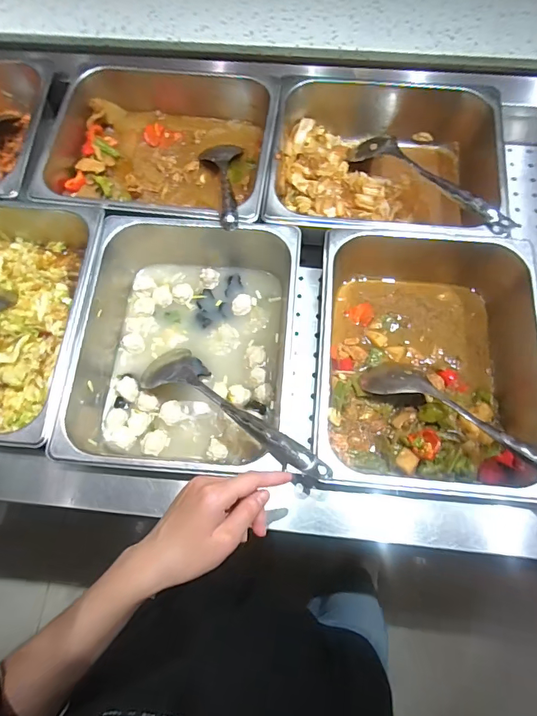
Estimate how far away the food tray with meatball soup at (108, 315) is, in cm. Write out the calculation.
Edges: (173, 219), (174, 472)
True size ≈ 32.8 cm
Apparent size = √((174 - 173)² + (472 - 219)²) = 253 px
Focal length ≈ 420 px
Distance = focal length · true size / apparent size = 420 · 32.8 / 253 = 54.5 cm
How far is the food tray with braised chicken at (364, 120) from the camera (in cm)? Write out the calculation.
Edges: (270, 150), (504, 155)
True size ≈ 35.1 cm
Apparent size = √((504 - 270)² + (155 - 150)²) = 234 px
Distance = focal length · true size / apparent size = 420 · 35.1 / 234 = 63.0 cm
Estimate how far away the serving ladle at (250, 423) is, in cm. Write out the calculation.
Edges: (143, 372), (333, 475)
True size ≈ 25.3 cm
Apparent size = √((333 - 143)² + (475 - 372)²) = 216 px
Distance = focal length · true size / apparent size = 420 · 25.3 / 216 = 49.2 cm
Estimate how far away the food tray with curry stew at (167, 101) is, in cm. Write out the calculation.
Edges: (47, 141), (267, 163)
True size ≈ 33.4 cm
Apparent size = √((267 - 47)² + (163 - 141)²) = 221 px
Distance = focal length · true size / apparent size = 420 · 33.4 / 221 = 63.5 cm
